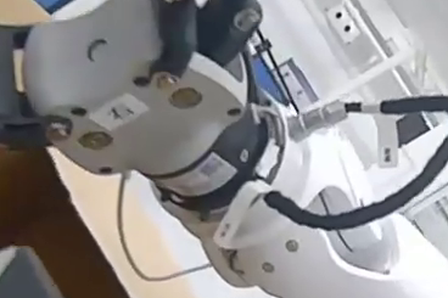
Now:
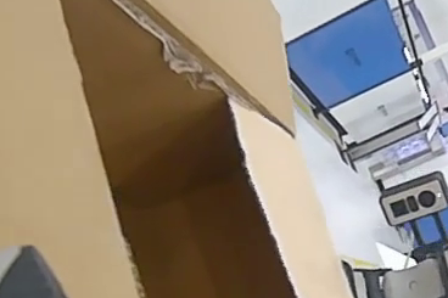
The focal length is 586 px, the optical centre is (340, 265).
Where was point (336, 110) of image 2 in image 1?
hidden
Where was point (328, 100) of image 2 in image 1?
hidden
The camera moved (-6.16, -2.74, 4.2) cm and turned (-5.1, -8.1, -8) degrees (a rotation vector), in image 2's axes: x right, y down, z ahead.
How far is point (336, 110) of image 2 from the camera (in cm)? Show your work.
In image 1: hidden, so can't triangulate
Depth by eye ~ 564.7 cm
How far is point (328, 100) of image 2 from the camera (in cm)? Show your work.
In image 1: hidden, so can't triangulate
Depth by eye ~ 536.8 cm
